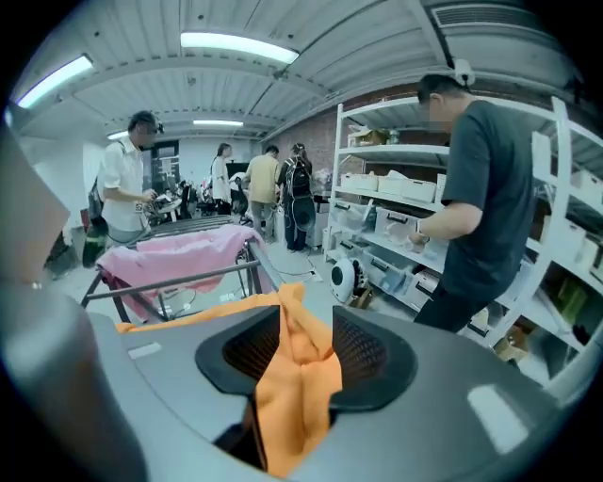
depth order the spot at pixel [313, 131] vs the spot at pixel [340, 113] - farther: The spot at pixel [313, 131].
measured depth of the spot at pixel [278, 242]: 8.2 ft.
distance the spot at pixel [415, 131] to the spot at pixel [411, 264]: 4.9 ft.
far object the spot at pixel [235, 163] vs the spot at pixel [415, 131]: The spot at pixel [235, 163].
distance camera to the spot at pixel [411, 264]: 3.5 ft.
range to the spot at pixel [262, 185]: 6.5 ft.
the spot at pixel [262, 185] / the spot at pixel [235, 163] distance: 11.3 ft.
